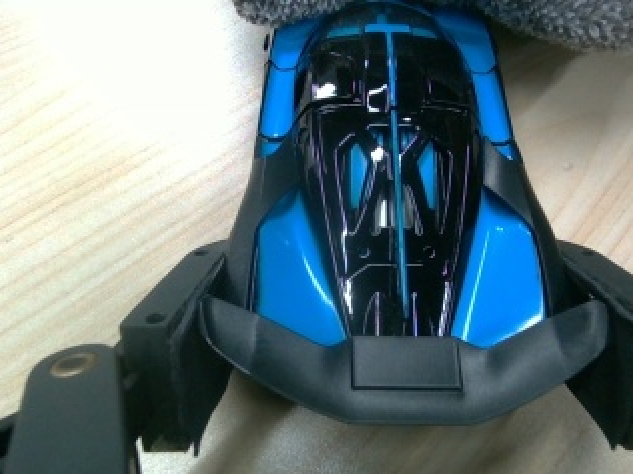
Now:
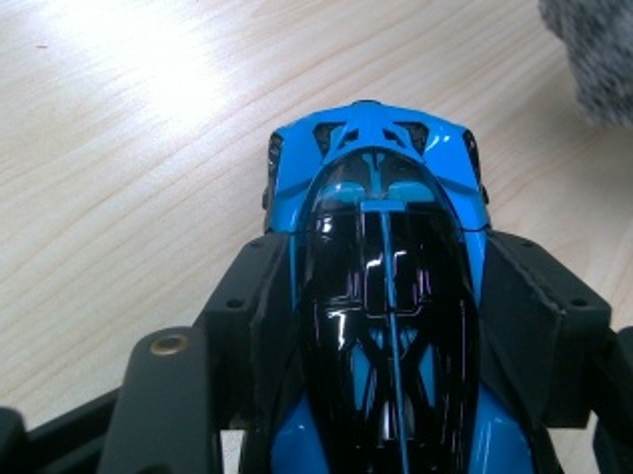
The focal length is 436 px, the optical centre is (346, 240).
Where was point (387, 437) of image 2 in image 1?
[383, 225]
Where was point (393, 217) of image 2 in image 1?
[398, 36]
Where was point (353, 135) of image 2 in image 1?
out of view
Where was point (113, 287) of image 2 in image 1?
[111, 142]
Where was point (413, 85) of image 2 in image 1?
out of view
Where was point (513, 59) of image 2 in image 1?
out of view
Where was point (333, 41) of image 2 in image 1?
out of view
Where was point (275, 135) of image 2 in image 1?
out of view
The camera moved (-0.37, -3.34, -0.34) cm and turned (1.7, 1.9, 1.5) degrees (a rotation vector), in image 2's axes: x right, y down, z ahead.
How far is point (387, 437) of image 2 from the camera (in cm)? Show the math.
Match in image 1: (383, 225)
Lens distortion: small
Without the rotation = (383, 225) rotated by (-1.7, -1.9, -1.5) degrees = (368, 237)
Parallax in y = 237 − 437 = -200 px
Pixels from centre = 237 − 240 = -3 px
Depth = (focal length × move down − pixels from centre × move ahead) ÷ parallax = (436 × (-3.34) − (-3) × (-0.34)) ÷ (-200) = (-1456.24 − 1.02) ÷ (-200) = -1457.26 ÷ (-200) = 7.3 cm
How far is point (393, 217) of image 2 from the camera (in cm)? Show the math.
Match in image 1: (398, 36)
Lens distortion: small
Without the rotation = (398, 36) rotated by (-1.7, -1.9, -1.5) degrees = (378, 51)
Parallax in y = 51 − 217 = -166 px
Pixels from centre = 51 − 240 = -189 px
Depth = (focal length × move down − pixels from centre × move ahead) ÷ parallax = (436 × (-3.34) − (-189) × (-0.34)) ÷ (-166) = (-1456.24 − 64.26) ÷ (-166) = -1520.5 ÷ (-166) = 9.2 cm
